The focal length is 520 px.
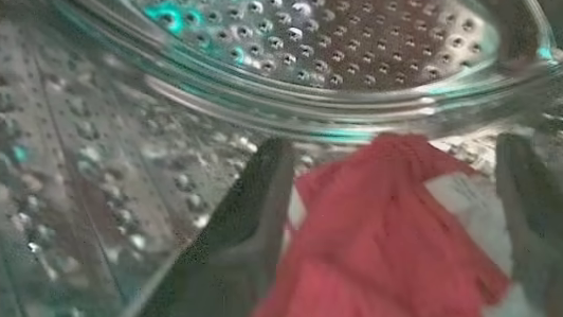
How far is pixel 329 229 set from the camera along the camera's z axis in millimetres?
295

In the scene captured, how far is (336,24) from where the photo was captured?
1.252 feet

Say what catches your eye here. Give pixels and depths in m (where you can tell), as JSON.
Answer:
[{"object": "washing machine", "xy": [294, 6]}, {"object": "red garment", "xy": [359, 294], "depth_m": 0.263}]

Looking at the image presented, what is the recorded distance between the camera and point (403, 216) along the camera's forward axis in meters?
0.29

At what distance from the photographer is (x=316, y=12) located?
383 mm

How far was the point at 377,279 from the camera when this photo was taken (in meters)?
0.27
